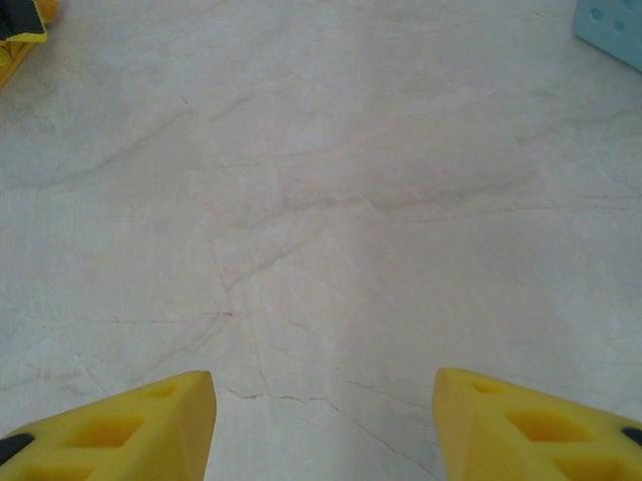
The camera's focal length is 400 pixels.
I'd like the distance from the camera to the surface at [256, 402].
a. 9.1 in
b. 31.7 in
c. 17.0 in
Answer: a
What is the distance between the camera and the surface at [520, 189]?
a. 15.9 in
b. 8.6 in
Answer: b
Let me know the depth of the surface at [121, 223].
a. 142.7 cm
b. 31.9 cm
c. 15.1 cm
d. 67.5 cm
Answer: b
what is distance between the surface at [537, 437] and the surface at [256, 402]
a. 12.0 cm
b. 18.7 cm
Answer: b
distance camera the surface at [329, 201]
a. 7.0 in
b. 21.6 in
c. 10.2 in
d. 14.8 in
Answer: c
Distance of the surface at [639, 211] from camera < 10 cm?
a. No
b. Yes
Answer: a
